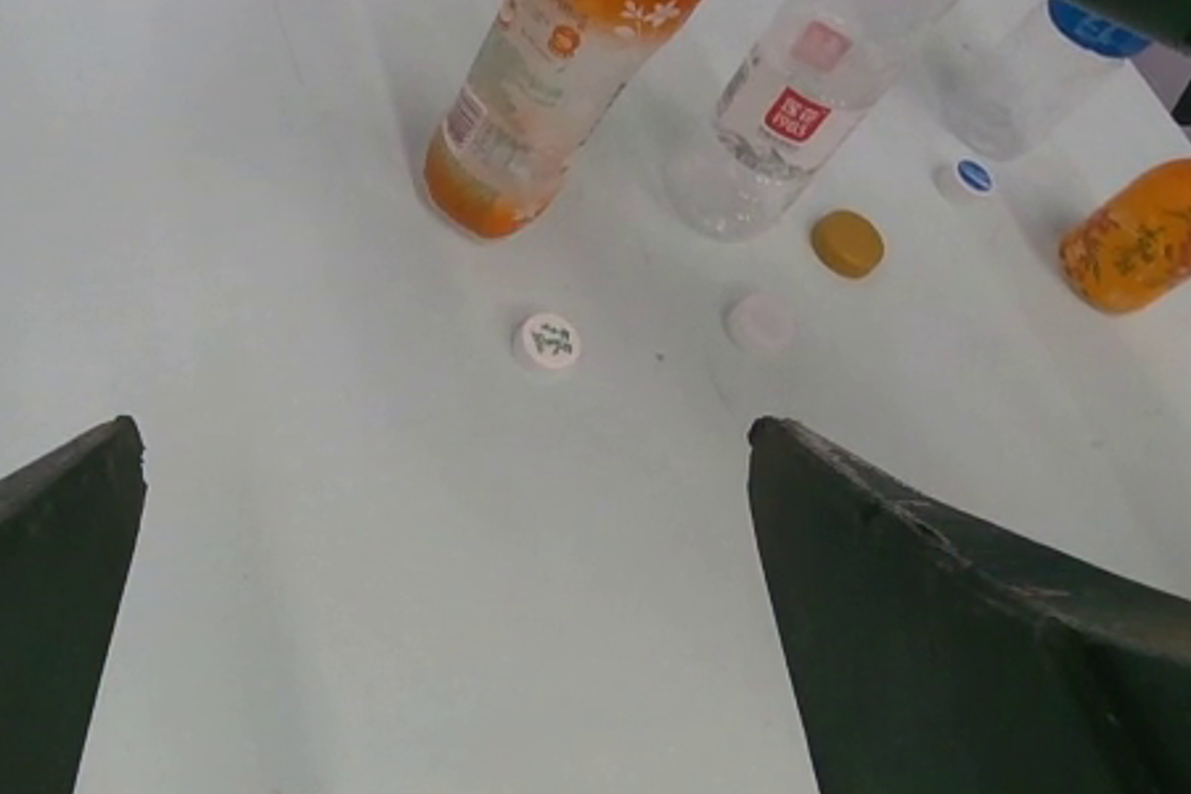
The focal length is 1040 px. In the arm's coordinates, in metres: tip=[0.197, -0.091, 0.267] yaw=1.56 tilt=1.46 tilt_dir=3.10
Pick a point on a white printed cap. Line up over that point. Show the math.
White printed cap: pixel (543, 345)
Going straight down, the gripper lands at: (239, 752)
Error right in the picture ≈ 0.119 m
Error up in the picture ≈ 0.181 m
Picture right, in the arm's axes = (cos(yaw), sin(yaw)) = (cos(1.56), sin(1.56)) = (0.011, 1.000)
Picture up, in the arm's axes = (-sin(yaw), cos(yaw)) = (-1.000, 0.011)
Move = error right × picture right + error up × picture up = 0.119 × (0.011, 1.000) + 0.181 × (-1.000, 0.011) = (-0.180, 0.121) m
New position = tip + move = (0.197, -0.091) + (-0.180, 0.121) = (0.017, 0.030) m
Distance to move = √((-0.180)² + 0.121²) = 0.217 m
Lined up before moving (within 0.02 m)? 0.217 ≥ 0.02, so no
